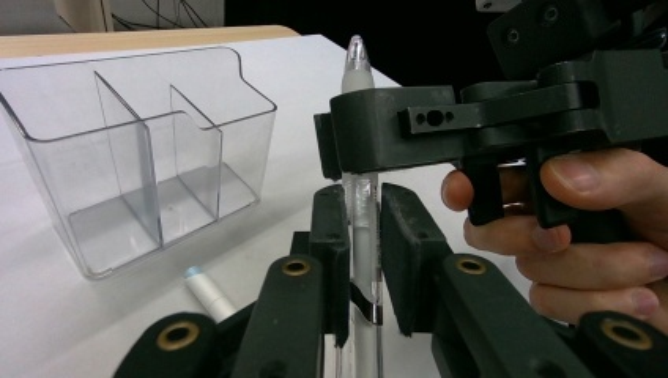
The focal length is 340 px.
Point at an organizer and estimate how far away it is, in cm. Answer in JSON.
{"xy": [142, 128], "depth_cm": 15.9}
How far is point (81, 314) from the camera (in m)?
0.185
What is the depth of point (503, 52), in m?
0.175
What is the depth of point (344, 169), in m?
0.107
